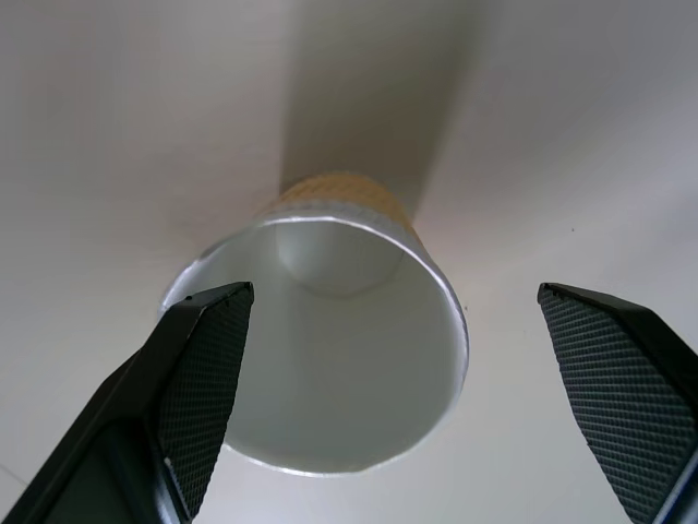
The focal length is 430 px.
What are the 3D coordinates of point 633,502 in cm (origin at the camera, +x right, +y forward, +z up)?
(4.8, 7.2, -4.0)

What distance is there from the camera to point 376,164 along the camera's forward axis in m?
0.176

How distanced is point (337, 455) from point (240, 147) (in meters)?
0.121

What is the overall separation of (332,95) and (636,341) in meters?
0.134

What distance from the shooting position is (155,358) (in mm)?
64

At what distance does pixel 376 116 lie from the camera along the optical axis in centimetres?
16.9

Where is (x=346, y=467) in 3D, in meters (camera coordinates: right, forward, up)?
(-0.001, 0.111, -0.053)

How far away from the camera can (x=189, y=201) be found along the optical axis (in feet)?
0.597

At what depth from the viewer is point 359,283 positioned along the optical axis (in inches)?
7.01

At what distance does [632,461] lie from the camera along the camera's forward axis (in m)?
0.072

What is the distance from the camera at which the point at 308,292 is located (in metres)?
0.175

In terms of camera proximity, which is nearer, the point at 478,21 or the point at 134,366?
the point at 134,366

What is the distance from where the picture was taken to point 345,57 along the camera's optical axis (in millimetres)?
161

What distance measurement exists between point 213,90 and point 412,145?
0.080 meters

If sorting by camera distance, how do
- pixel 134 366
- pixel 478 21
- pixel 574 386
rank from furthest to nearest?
pixel 478 21, pixel 574 386, pixel 134 366

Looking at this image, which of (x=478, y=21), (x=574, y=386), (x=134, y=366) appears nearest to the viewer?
(x=134, y=366)

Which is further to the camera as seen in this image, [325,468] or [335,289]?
[335,289]

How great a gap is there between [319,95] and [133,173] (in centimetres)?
8.3

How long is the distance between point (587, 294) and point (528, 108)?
10.5 centimetres

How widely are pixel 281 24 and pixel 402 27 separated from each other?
0.145ft

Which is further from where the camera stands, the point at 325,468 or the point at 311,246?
the point at 311,246

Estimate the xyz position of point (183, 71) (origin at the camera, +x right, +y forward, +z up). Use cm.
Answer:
(-6.2, 16.1, 7.2)

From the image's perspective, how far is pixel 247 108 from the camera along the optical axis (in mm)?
167
